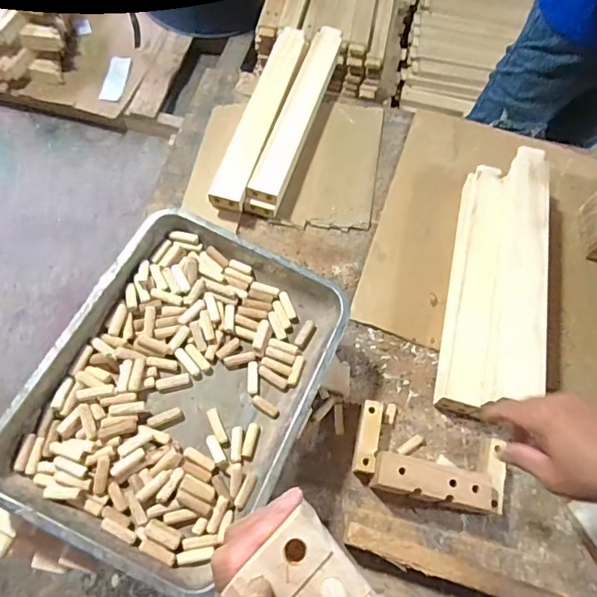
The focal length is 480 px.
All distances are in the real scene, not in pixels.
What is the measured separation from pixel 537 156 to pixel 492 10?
115.9 cm

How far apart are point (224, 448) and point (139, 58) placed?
1658mm

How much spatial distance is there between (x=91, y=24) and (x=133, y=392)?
70.68 inches

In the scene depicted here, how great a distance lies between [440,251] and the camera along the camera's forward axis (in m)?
0.809

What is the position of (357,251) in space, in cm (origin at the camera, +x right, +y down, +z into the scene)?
(9.8, -7.9, 80.0)

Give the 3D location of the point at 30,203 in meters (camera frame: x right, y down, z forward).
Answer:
(-0.897, -0.318, 1.612)

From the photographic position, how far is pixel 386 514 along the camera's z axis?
2.103 feet

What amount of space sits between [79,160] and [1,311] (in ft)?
1.961

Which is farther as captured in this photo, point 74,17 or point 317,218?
point 74,17

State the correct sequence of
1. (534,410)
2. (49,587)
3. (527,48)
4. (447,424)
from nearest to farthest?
1. (534,410)
2. (447,424)
3. (527,48)
4. (49,587)

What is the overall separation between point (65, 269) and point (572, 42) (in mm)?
1443

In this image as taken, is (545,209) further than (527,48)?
No

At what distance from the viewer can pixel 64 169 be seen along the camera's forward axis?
5.488 feet

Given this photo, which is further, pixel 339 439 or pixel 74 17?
pixel 74 17

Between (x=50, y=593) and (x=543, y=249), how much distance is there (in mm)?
1319

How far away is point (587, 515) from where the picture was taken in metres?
0.639

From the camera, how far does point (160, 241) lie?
644 mm

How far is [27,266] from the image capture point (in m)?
1.518

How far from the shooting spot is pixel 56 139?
5.615ft

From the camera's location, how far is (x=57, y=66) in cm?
166.9

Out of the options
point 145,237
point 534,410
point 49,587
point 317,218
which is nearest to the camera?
point 534,410

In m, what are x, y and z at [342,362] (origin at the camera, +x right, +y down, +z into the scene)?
(0.066, 0.095, 0.716)

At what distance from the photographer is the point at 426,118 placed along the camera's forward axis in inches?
36.48
